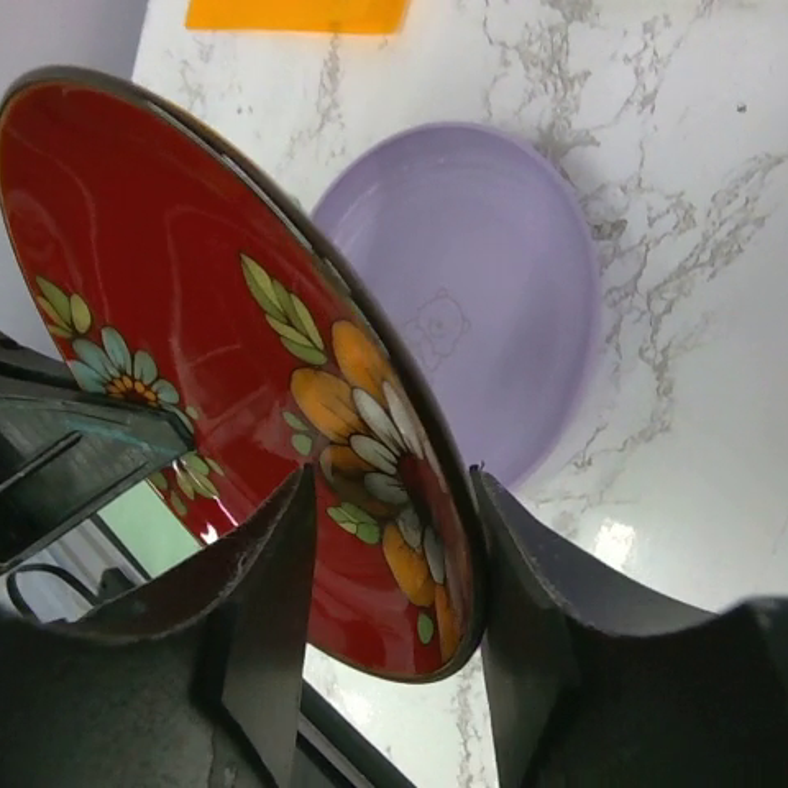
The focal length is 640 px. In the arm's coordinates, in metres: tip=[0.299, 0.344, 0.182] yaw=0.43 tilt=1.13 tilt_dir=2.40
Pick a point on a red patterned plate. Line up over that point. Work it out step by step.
Red patterned plate: pixel (194, 299)
Spot straight below the gripper: (392, 484)
Gap right in the picture ≈ -0.037 m
Gap up in the picture ≈ 0.044 m
Picture right, in the arm's axes = (cos(yaw), sin(yaw)) = (cos(0.43), sin(0.43)) = (0.909, 0.417)
Picture up, in the arm's axes = (-sin(yaw), cos(yaw)) = (-0.417, 0.909)
Move = gap right * picture right + gap up * picture up = -0.037 * (0.909, 0.417) + 0.044 * (-0.417, 0.909) = (-0.052, 0.025) m
Goal = tip + move = (0.299, 0.344) + (-0.052, 0.025) = (0.247, 0.369) m
Length of the move = sqrt((-0.052)^2 + 0.025^2) = 0.058 m
Already lined up (within 0.02 m)? 0.058 >= 0.02, so no
